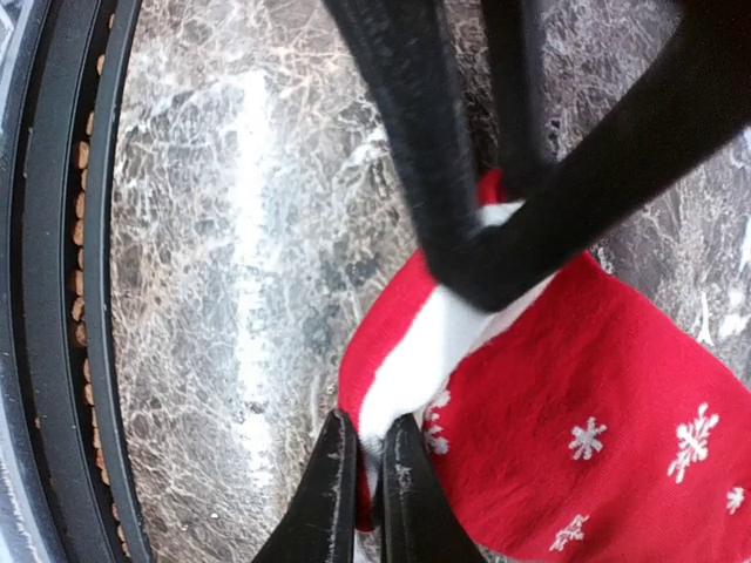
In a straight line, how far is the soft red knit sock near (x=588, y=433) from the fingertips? approx 58 mm
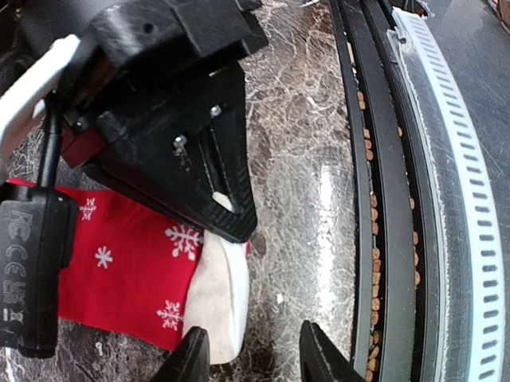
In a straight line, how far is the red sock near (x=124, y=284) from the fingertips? approx 76 mm
